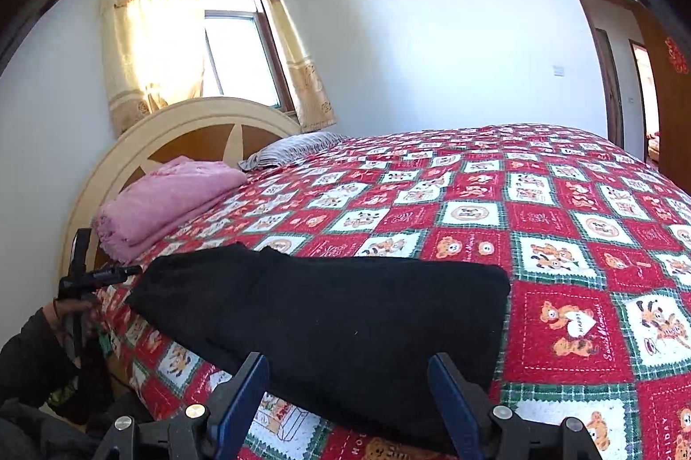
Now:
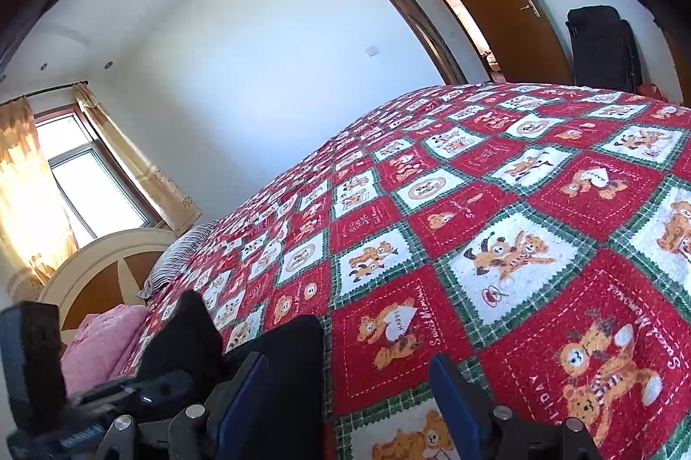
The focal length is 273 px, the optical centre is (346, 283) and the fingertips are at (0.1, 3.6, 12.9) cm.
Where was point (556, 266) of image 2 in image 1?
out of view
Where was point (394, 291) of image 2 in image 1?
[577, 297]
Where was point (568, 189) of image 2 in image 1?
out of view
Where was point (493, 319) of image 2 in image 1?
[649, 363]
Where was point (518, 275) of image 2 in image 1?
[668, 343]
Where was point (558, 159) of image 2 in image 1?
out of view
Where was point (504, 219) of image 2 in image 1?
[664, 296]
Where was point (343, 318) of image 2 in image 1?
[526, 292]
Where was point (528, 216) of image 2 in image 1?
[679, 306]
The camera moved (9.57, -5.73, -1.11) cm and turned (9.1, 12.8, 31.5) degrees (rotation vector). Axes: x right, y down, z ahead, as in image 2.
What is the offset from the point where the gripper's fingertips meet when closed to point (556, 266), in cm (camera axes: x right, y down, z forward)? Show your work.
Same point in image 1: out of view, so can't triangulate
Depth ≈ 12.2 cm
Right of the camera ≈ 12.1 cm
Down from the camera ≈ -1.0 cm
From the fingertips = (right, down, depth) − fingertips = (12.1, -1.0, 12.2) − (0.1, 3.6, 12.9) = (12.0, -4.6, -0.7) cm
Between the fingers? no
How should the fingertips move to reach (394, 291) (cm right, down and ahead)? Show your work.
Same point in image 1: (577, 297)
Lens distortion: too large to triangulate
Depth ≈ 21.4 cm
Right of the camera = (x − centre x) × depth ÷ focal length = (394 − 346) × 21.4 ÷ 273 = 3.8 cm
Down from the camera = (y − centre y) × depth ÷ focal length = (291 − 283) × 21.4 ÷ 273 = 0.6 cm
From the fingertips = (right, down, depth) − fingertips = (3.8, 0.6, 21.4) − (0.1, 3.6, 12.9) = (3.7, -3.0, 8.5) cm
Between the fingers? no
